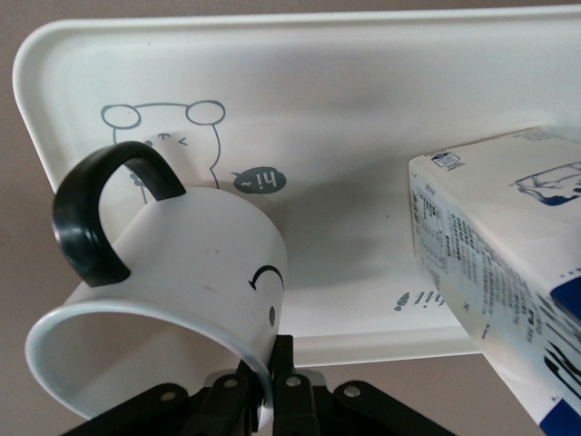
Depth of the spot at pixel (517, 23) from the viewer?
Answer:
Roughly 6.2 in
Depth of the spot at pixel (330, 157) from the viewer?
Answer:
Roughly 7.4 in
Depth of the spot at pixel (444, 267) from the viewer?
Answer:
Roughly 7.0 in
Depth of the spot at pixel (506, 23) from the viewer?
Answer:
Roughly 6.2 in
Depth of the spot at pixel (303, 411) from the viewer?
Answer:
Roughly 3.7 in
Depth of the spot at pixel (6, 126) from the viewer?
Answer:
Roughly 6.8 in
